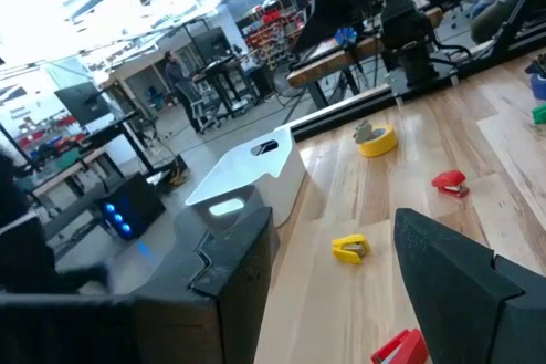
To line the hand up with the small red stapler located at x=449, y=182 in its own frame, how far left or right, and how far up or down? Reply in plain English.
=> In the gripper frame, pointing the fingers straight at the small red stapler located at x=449, y=182 calls for a shift of 14.7 centimetres to the right and 9.5 centimetres down.
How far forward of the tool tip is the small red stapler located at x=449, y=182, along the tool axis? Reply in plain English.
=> Depth-wise, along the approach, the small red stapler located at x=449, y=182 lies in front of the fingers by 27.4 centimetres.
